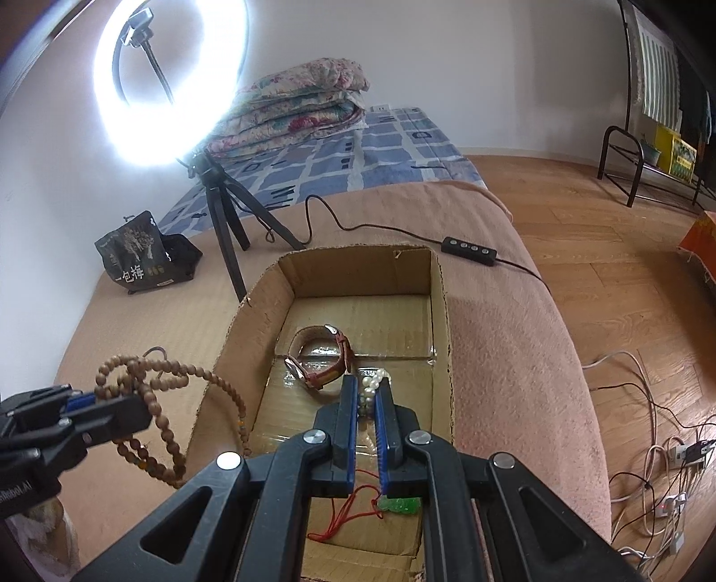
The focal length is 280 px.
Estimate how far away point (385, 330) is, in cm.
25.9
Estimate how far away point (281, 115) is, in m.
0.807
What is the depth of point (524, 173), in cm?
109.8
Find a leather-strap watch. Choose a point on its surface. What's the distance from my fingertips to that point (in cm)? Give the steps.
Where the fingertips would meet: pixel (362, 387), depth: about 12.9 cm
Leather-strap watch: pixel (314, 380), depth: about 21.7 cm
Ahead = object depth - fingertip depth = 21.7 - 12.9 = 8.8 cm
Right of the fingertips: about -3.8 cm
Down from the fingertips: about 1.9 cm
Straight-line distance = sqrt(ahead^2 + right^2 + down^2) = sqrt(8.8^2 + (-3.8)^2 + 1.9^2) = 9.8 cm
